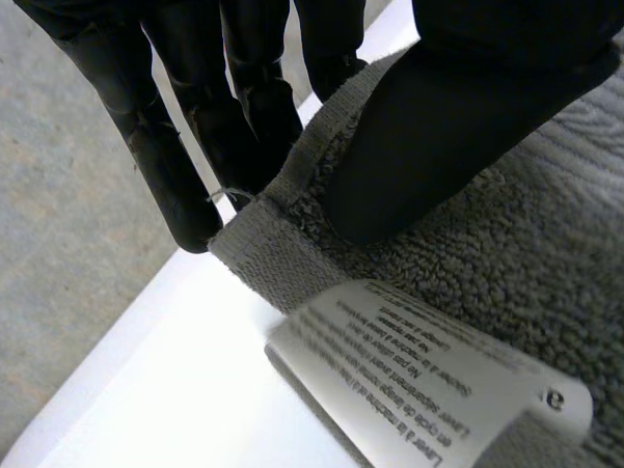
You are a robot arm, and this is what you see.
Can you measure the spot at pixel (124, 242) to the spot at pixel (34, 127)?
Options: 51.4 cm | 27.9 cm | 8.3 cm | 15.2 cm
15.2 cm
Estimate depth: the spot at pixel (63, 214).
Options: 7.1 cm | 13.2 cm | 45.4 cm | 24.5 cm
45.4 cm
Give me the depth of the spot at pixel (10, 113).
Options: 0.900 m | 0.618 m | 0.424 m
0.424 m
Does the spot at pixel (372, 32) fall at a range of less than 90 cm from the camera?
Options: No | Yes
Yes
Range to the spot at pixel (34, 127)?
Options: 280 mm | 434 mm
434 mm
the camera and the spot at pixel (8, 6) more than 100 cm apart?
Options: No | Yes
No
